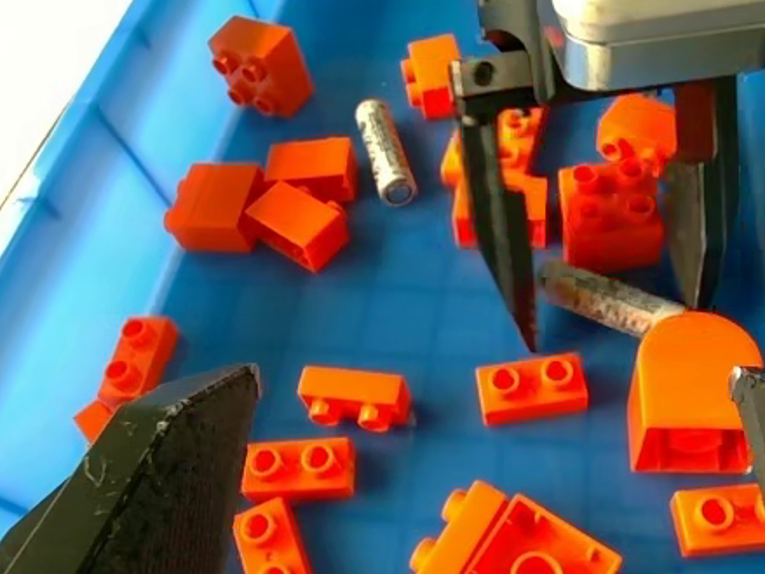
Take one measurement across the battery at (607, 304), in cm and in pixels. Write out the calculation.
Actual size ≈ 1.4 cm
Opposite edges: (601, 323), (617, 280)
Apparent size = √((617 − 601)² + (323 − 280)²) = 46 px
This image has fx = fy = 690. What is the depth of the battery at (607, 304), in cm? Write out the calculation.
Depth = focal length × actual size / apparent size = 690 × 1.4 / 46 = 21.0 cm
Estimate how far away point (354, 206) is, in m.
0.246
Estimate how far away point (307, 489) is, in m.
0.185
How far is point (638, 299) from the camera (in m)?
0.201
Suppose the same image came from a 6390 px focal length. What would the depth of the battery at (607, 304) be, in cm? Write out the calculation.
Depth = focal length × actual size / apparent size = 6390 × 1.4 / 46 = 194.5 cm
